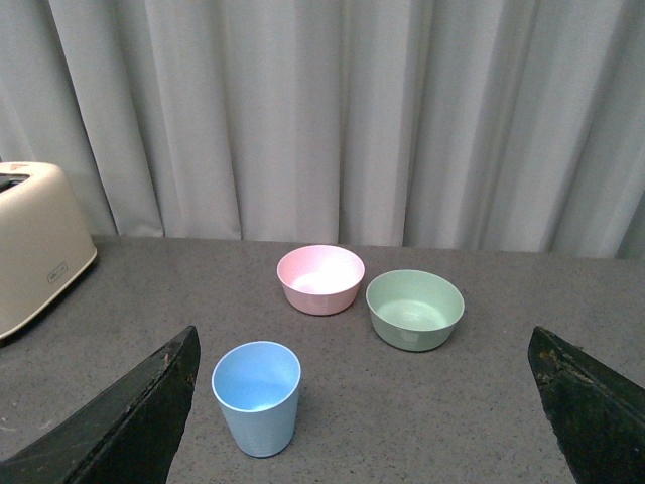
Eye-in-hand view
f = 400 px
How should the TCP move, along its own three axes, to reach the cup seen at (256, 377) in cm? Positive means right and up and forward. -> (-7.4, -23.9, 20.0)
